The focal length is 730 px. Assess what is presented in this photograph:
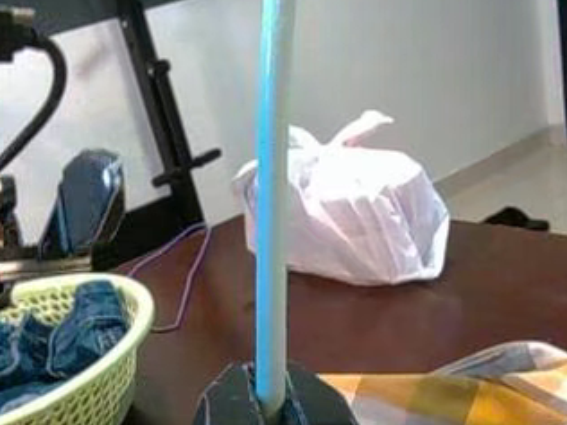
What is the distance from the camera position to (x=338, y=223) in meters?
0.739

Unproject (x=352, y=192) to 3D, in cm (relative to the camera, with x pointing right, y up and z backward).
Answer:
(6.6, 1.9, -73.5)

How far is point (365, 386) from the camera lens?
0.451m

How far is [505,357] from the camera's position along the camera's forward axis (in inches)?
17.43

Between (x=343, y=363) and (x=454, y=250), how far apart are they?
0.235m

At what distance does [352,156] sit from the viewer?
2.587ft

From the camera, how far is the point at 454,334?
0.631 metres

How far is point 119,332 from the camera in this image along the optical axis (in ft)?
1.955

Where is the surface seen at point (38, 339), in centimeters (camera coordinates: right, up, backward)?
(-21.2, -10.9, -61.0)

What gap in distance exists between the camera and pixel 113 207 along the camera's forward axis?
222mm

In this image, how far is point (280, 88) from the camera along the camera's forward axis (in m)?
0.090

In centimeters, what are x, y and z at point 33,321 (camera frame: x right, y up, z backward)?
(-22.8, -9.8, -64.2)

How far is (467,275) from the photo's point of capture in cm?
74.0
